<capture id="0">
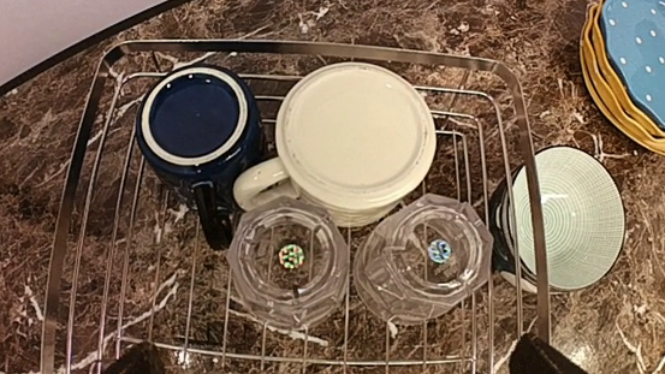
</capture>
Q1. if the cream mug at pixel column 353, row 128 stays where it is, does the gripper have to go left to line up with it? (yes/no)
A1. no

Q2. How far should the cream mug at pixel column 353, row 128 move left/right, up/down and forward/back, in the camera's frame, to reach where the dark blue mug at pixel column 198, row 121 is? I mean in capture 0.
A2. left: 3.8 inches, up: 0.2 inches and back: 0.1 inches

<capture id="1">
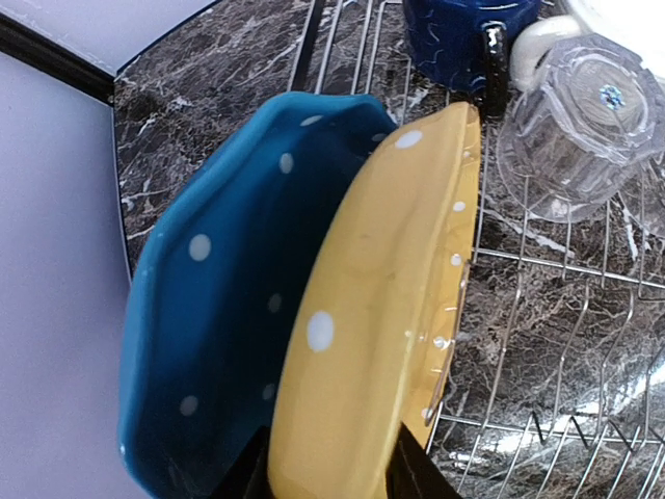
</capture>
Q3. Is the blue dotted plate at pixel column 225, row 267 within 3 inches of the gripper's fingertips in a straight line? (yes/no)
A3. yes

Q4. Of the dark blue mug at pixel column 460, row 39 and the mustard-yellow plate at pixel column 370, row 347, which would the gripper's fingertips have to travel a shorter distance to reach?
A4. the mustard-yellow plate

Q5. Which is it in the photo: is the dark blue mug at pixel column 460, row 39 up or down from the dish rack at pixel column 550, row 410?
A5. up

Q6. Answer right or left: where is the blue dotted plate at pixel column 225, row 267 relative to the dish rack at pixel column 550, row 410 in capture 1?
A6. left

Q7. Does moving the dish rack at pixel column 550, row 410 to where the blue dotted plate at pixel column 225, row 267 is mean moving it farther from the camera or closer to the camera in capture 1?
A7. closer

